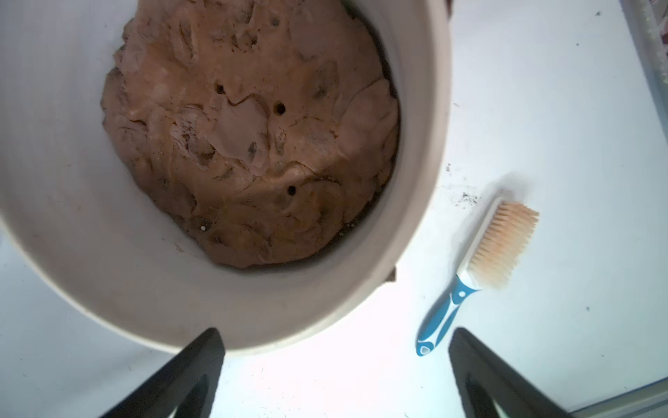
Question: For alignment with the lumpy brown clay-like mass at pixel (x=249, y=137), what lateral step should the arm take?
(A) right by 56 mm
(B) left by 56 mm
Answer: B

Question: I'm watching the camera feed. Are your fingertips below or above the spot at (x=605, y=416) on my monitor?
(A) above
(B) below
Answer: A

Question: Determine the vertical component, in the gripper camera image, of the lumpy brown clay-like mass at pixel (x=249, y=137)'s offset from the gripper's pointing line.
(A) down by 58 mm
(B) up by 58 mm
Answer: B

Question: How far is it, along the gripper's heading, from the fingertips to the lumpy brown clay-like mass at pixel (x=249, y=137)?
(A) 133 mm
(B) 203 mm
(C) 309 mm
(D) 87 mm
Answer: D

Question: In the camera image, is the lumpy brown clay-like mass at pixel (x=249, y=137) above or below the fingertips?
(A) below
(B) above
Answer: B

